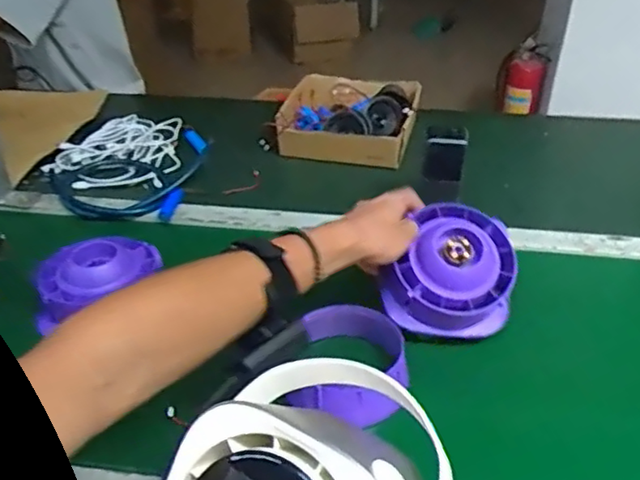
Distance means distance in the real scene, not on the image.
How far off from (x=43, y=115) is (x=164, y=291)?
0.69 m

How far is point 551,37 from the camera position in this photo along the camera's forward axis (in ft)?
7.21

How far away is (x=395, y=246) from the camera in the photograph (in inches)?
23.97

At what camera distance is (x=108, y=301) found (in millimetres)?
402

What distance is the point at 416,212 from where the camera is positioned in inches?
25.99

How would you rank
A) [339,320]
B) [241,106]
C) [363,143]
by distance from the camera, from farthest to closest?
1. [241,106]
2. [363,143]
3. [339,320]

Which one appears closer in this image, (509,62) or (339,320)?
(339,320)

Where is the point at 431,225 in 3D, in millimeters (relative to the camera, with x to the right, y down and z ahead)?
(114, -15, 654)

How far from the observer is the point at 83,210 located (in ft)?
2.77

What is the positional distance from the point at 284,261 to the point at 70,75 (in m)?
0.83

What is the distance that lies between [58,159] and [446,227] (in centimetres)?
57.4

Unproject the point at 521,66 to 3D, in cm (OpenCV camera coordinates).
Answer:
(70.0, -60.2, 221.6)

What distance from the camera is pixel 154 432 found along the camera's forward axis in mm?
572

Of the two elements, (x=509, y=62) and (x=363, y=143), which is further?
(x=509, y=62)

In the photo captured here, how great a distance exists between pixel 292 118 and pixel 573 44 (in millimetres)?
1524

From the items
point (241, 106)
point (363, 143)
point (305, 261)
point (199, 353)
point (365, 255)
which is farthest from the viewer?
point (241, 106)

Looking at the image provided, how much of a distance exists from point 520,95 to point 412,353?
181.6 centimetres

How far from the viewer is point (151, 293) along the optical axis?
41.8 centimetres

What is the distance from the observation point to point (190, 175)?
88.6 centimetres

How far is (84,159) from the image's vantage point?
918 mm

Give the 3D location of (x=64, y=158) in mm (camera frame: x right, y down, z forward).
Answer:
(-365, -116, 911)

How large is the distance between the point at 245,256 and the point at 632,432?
428 mm

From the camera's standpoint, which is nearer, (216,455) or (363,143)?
(216,455)
